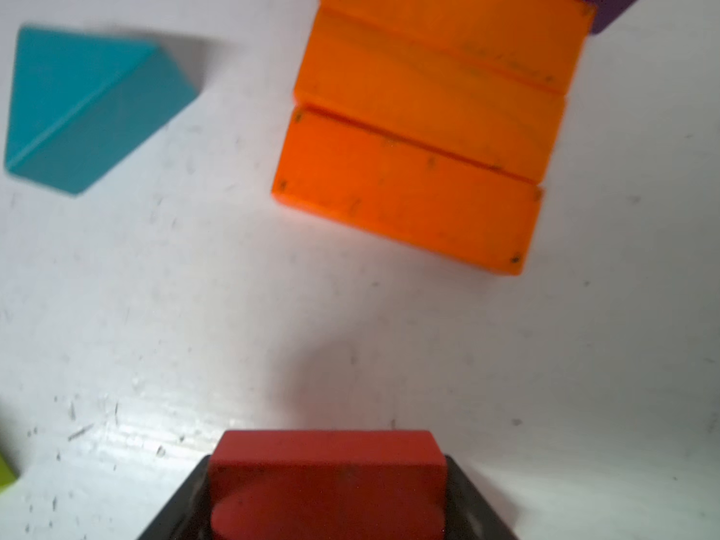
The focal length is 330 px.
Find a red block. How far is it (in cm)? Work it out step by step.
Location: (319, 499)
Edges: (211, 500), (444, 500)
Size in the image = 444 - 211 = 233 px
True size: about 5.8 cm
Distance = focal length * true size / size in the image = 330 * 5.8 / 233 = 8.2 cm
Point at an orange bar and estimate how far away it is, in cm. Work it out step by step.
Location: (355, 176)
Edges: (282, 152), (531, 233)
Size in the image = sqrt((531 - 282)^2 + (233 - 152)^2) = 262 px
True size: about 8.8 cm
Distance = focal length * true size / size in the image = 330 * 8.8 / 262 = 11.1 cm
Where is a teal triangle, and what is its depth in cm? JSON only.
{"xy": [68, 65], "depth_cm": 9.3}
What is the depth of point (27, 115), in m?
0.094
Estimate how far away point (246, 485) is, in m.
0.081
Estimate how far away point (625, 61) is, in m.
0.124
